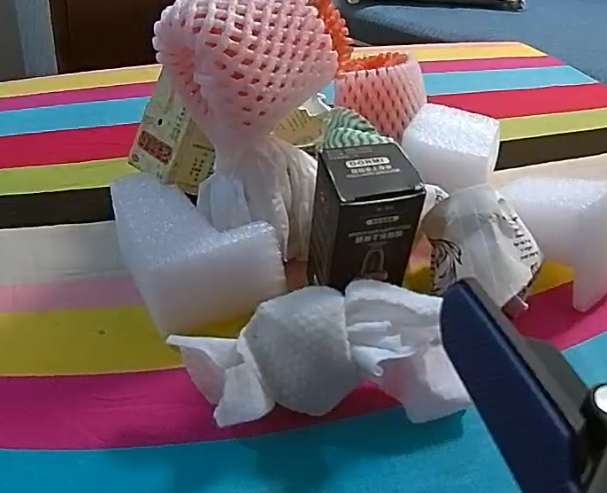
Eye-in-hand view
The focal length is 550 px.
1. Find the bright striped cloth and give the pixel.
[42, 491]
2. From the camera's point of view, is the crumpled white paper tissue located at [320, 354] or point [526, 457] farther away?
the crumpled white paper tissue located at [320, 354]
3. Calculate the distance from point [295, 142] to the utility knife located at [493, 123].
No utility knife in view, so I can't say.
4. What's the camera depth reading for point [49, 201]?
14.3 in
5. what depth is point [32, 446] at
8.1 in
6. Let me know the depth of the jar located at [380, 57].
The camera can't see the jar from here.
